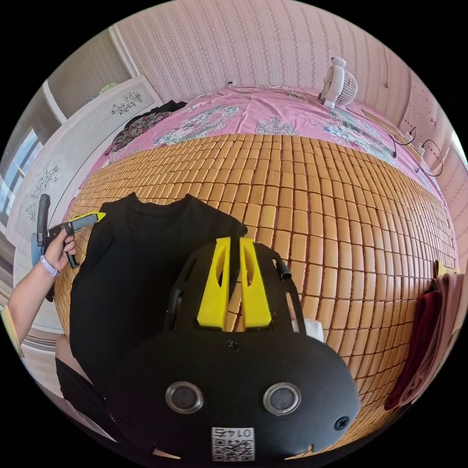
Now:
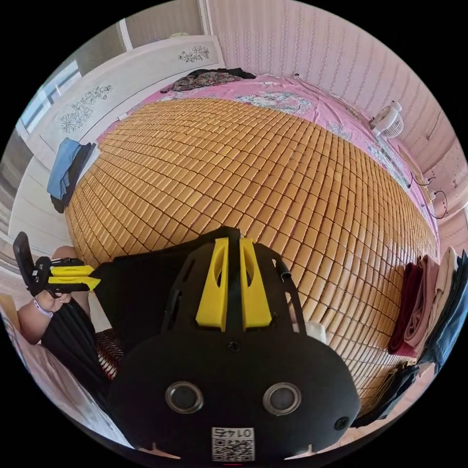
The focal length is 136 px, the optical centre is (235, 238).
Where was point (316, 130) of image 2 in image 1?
[239, 140]
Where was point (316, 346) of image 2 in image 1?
on the gripper
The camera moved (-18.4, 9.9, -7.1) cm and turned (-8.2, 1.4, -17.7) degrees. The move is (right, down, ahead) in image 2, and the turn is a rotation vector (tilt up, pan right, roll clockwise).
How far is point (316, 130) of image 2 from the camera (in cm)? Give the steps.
In image 1: (239, 140)
Lens distortion: too large to triangulate
Estimated depth: about 29.6 cm
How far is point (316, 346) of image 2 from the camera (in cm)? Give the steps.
In image 1: it moves with the camera, so can't triangulate
Estimated depth: about 4.0 cm
